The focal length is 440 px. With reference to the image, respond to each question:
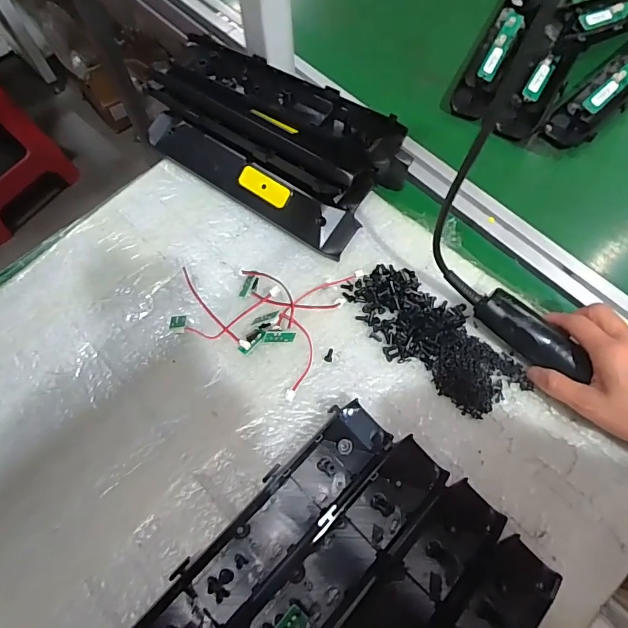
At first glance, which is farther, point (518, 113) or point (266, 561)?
point (518, 113)

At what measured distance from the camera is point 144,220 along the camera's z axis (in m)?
0.493

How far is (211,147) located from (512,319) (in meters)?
0.361

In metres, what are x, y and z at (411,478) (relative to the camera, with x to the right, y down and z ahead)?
(0.082, 0.138, 0.368)

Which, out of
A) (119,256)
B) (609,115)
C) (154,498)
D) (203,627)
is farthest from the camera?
(609,115)

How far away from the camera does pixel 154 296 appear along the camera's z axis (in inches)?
17.53

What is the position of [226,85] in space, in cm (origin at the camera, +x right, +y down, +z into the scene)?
(-9.4, -24.7, 47.6)

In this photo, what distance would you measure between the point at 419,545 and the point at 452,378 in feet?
0.464

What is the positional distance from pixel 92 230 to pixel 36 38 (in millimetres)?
1631

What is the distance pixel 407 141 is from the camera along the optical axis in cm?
52.8

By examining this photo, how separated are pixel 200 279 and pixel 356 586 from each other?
0.309 meters

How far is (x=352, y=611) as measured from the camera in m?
0.329

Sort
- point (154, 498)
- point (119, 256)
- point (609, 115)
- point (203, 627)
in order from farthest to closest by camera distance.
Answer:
point (609, 115), point (119, 256), point (154, 498), point (203, 627)

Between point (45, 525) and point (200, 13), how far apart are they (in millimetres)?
678

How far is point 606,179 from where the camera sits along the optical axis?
519mm

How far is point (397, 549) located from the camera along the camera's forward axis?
0.348m

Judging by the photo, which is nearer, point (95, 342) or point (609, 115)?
point (95, 342)

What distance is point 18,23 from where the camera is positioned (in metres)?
1.510

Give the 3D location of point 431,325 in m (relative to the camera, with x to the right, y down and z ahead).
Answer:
(0.111, 0.011, 0.418)

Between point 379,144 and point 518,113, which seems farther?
point 518,113

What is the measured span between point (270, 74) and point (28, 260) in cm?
32.7

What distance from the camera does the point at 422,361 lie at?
1.352 ft

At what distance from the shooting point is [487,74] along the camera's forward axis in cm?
56.4
